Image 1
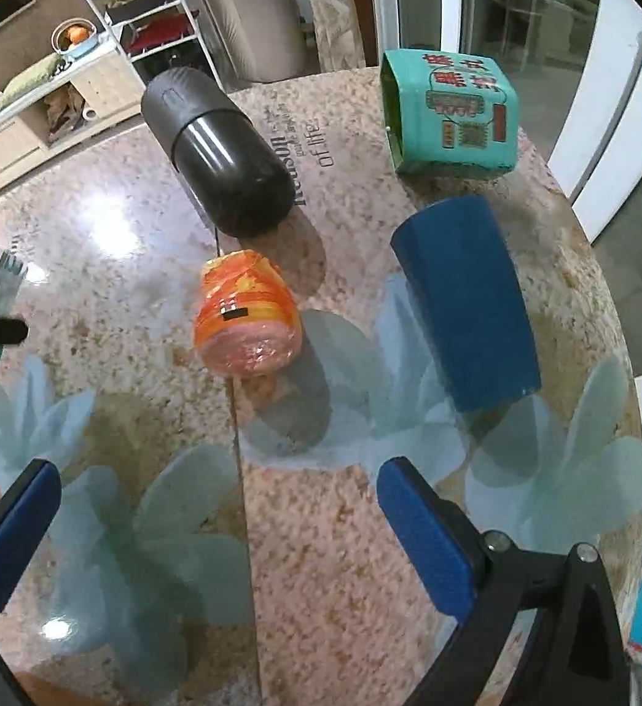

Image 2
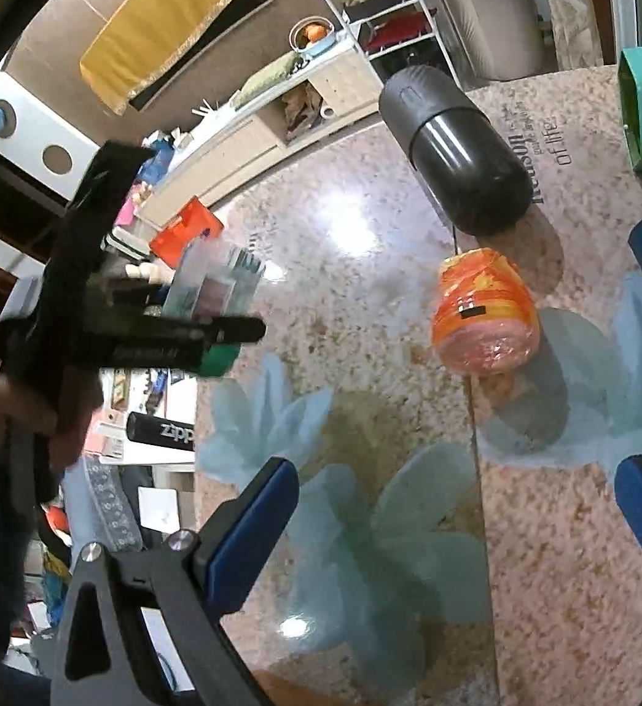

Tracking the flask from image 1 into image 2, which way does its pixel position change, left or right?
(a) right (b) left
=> (a)
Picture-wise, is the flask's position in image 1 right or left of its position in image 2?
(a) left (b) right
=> (a)
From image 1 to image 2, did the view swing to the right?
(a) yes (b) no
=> (b)
